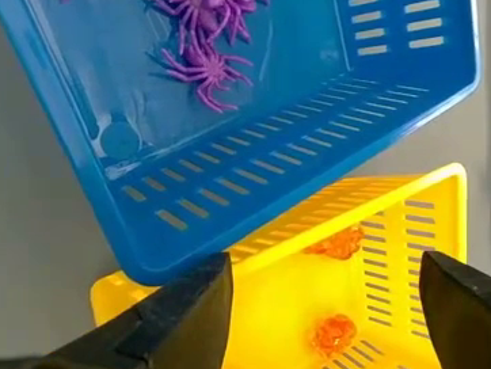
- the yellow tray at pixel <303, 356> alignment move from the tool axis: 0.1 centimetres to the left, 9.1 centimetres down
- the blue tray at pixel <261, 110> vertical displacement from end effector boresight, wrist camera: 2.9 centimetres up
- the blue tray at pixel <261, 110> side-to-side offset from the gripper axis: 2.0 centimetres to the left
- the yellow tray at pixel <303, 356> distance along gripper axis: 8.0 centimetres
